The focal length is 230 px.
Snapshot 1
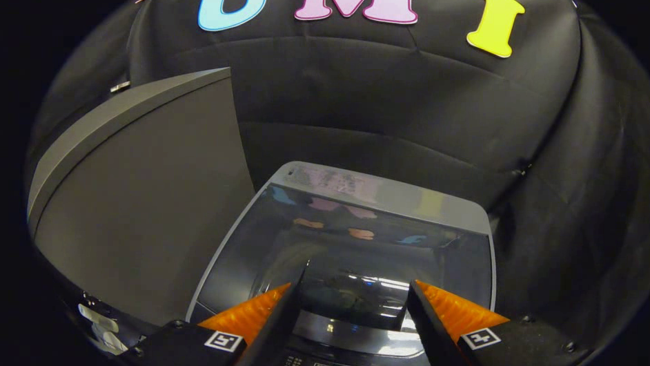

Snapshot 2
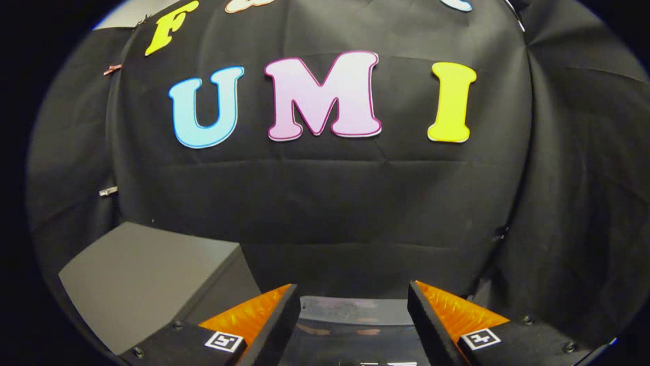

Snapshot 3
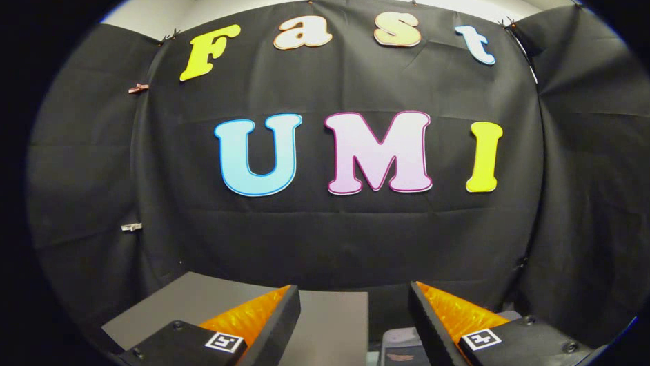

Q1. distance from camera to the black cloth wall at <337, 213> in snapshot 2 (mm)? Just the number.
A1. 767

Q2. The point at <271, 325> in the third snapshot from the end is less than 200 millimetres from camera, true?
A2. Yep

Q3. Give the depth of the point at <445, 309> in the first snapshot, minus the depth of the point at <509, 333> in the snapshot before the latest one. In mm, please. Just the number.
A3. 45

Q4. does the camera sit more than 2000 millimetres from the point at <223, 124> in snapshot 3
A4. Nope

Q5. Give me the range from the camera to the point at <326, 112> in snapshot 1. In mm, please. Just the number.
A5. 722

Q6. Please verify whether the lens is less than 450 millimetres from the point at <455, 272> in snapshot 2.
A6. Nope

